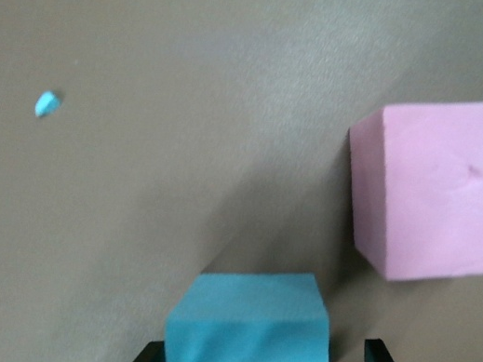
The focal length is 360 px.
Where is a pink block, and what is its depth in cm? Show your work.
Pixel: (454, 200)
Edge pixels: (455, 103), (461, 275)
Span in the image = sqrt((461 - 455)**2 + (275 - 103)**2) = 172 px
Actual span ~ 5.8 cm
Distance from the camera = focal length * actual span / span in the image = 360 * 5.8 / 172 = 12.1 cm
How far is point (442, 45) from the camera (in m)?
0.168
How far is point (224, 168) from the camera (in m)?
0.173
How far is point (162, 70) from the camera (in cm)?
16.6
